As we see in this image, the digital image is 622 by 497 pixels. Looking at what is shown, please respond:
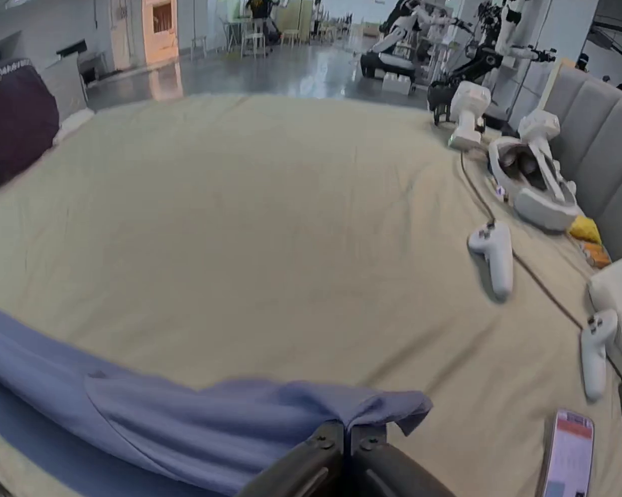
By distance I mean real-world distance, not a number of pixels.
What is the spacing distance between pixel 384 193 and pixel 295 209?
154 mm

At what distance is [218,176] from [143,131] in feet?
1.402

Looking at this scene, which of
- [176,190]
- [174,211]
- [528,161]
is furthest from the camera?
[528,161]

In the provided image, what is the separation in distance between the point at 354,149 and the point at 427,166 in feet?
0.517

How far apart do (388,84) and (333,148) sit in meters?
2.993

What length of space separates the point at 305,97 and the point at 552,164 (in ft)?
2.465

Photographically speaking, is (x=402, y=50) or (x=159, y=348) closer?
(x=159, y=348)

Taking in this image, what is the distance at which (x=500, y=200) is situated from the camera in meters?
0.492

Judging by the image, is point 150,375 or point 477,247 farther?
point 477,247

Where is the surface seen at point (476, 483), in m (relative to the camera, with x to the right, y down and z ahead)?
(0.147, 0.211, 0.166)

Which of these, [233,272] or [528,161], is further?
[528,161]

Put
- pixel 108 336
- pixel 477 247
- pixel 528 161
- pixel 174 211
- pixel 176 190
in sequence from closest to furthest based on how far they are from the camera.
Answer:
pixel 108 336
pixel 477 247
pixel 174 211
pixel 176 190
pixel 528 161

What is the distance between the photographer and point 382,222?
16.22 inches

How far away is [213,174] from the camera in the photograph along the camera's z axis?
49.7 centimetres

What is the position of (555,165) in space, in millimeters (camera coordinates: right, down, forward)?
(632, -259, 555)

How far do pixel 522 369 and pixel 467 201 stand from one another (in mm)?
325

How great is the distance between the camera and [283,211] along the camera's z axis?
1.381ft

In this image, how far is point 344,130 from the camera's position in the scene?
0.662 m

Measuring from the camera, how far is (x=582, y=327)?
28.3cm

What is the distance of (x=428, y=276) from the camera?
1.118 ft

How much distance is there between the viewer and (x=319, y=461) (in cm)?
6.9

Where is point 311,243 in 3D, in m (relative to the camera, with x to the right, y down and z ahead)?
(0.000, -0.007, 0.375)

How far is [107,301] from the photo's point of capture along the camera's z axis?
0.303 meters
